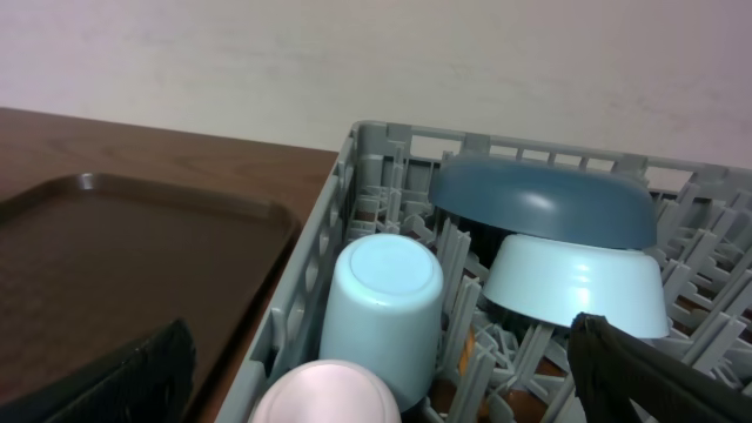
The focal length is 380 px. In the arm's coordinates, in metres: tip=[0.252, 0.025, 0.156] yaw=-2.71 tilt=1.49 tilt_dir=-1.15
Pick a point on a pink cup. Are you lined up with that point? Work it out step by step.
Pink cup: at (329, 397)
Going straight down, the gripper lands: below the image
Gap right in the image: about -0.011 m
Gap up in the image: about 0.023 m
Image right, in the arm's axes = (cos(yaw), sin(yaw)) = (cos(-2.71), sin(-2.71)) = (-0.908, -0.418)
Image up, in the arm's axes = (-sin(yaw), cos(yaw)) = (0.418, -0.908)
Move = gap right * image right + gap up * image up = -0.011 * (-0.908, -0.418) + 0.023 * (0.418, -0.908) = (0.020, -0.016) m
Goal = tip + move = (0.252, 0.025) + (0.020, -0.016) = (0.272, 0.009) m
Distance to move = sqrt(0.020^2 + (-0.016)^2) = 0.026 m
Lined up (within 0.02 m)? 0.026 >= 0.02, so no
